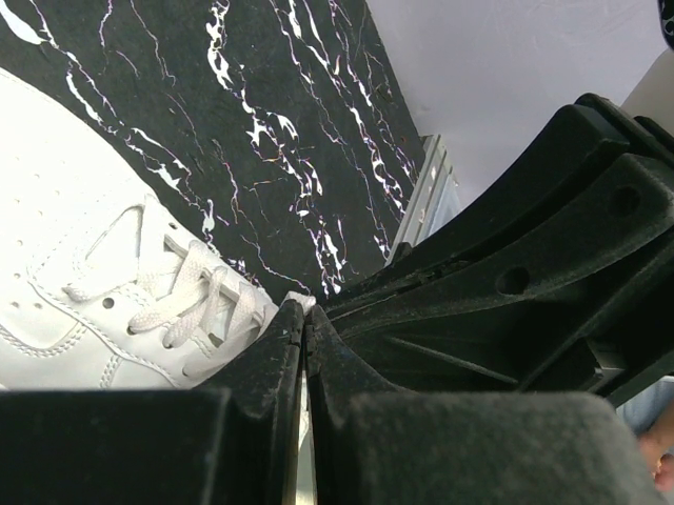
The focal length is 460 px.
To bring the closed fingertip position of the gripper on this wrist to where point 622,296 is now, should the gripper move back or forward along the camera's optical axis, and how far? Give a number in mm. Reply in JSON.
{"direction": "back", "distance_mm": 21}

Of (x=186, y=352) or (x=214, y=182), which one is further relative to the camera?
(x=214, y=182)

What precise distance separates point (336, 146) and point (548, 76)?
0.266 m

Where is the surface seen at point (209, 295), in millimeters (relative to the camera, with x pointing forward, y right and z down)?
(172, -49, 16)

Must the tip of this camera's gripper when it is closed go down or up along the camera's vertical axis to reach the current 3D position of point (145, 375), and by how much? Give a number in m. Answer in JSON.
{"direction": "down", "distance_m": 0.027}

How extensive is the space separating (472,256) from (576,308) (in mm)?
33

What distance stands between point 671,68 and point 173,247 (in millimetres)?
170

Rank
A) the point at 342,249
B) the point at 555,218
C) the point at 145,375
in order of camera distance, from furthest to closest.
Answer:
the point at 342,249
the point at 145,375
the point at 555,218

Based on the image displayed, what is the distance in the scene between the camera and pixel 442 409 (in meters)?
0.034

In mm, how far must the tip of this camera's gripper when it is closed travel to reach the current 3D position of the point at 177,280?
53

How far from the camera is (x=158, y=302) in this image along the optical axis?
165mm

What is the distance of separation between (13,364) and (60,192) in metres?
0.064

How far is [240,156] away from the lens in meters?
0.314

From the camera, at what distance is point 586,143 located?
0.127 m

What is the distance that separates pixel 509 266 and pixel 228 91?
244mm

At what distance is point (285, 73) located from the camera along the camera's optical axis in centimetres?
36.2

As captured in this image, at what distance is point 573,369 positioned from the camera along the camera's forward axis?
0.141m

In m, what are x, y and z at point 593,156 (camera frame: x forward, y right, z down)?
(0.126, 0.068, -0.026)

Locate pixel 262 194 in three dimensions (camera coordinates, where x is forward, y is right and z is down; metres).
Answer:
(0.333, -0.055, -0.043)

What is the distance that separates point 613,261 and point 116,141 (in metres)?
0.229

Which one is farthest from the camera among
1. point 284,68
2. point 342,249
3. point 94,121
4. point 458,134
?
point 458,134

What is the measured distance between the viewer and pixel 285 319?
0.130m

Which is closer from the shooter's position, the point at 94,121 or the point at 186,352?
the point at 186,352

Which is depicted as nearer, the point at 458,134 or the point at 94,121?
the point at 94,121

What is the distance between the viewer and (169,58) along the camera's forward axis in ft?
0.875

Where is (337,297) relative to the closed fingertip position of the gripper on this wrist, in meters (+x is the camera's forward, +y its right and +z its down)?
(0.009, 0.011, -0.004)

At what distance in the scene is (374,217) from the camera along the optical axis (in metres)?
0.478
